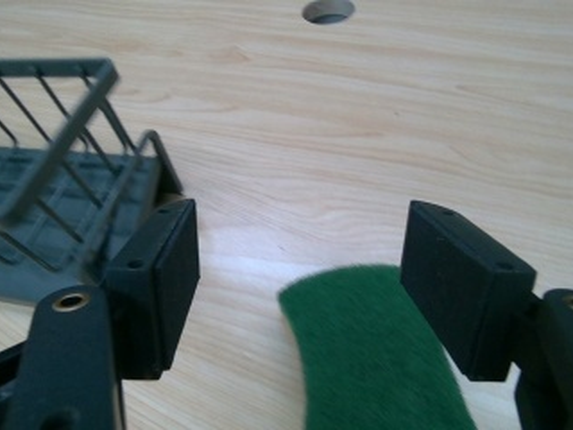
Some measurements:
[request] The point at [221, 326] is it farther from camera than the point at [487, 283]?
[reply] yes
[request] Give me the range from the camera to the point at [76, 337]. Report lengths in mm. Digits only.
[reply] 57
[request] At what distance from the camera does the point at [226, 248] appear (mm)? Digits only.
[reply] 232
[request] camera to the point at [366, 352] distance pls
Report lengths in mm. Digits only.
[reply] 161
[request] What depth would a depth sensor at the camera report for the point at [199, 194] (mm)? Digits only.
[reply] 258
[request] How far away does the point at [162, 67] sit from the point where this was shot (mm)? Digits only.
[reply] 352
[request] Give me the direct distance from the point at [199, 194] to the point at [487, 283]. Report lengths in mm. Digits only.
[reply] 210
